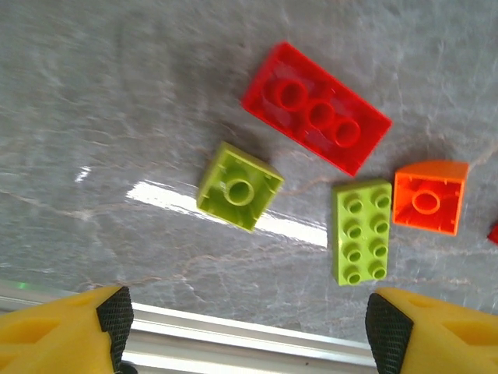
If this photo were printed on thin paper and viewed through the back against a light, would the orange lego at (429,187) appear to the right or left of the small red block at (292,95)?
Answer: left
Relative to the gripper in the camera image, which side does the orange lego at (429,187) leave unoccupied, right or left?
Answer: left
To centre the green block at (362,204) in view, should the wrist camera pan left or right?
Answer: right
